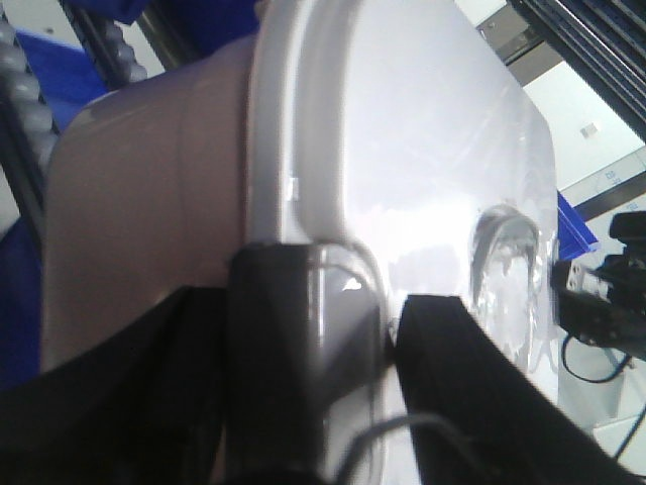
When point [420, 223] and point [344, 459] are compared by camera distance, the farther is point [420, 223].
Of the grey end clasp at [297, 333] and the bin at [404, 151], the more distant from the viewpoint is the bin.
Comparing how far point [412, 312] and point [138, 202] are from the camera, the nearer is point [412, 312].
